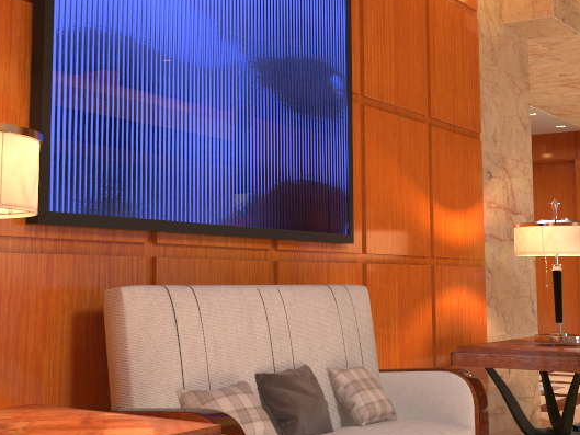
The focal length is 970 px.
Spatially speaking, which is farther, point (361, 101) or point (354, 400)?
point (361, 101)

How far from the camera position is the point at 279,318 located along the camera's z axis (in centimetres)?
369

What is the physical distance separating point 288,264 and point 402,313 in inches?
44.5

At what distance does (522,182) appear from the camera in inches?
274

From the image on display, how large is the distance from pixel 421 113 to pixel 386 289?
1.09m

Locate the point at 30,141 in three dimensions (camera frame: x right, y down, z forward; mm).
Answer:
(-544, -158, 2008)

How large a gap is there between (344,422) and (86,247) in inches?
52.3

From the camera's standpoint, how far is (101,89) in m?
3.24

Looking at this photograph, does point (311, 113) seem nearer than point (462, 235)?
Yes

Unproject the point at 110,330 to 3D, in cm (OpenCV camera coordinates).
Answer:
(-56, 35, 305)

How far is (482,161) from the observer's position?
20.8 ft

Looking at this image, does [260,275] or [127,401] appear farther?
[260,275]

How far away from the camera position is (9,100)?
9.74 ft

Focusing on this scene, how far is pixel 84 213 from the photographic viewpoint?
10.4ft

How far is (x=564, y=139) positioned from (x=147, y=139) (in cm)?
1156

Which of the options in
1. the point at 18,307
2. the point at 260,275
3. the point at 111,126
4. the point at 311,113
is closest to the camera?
the point at 18,307

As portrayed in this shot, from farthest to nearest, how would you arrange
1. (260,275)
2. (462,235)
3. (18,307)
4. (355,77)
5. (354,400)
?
(462,235)
(355,77)
(260,275)
(354,400)
(18,307)

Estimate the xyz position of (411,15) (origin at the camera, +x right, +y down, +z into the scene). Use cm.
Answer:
(68, -114, 544)

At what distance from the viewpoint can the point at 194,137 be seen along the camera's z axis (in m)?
3.66

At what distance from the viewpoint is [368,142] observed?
4.95 m

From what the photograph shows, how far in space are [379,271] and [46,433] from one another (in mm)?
2924

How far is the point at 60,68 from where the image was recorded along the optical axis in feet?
10.1

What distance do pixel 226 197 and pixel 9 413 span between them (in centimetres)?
146
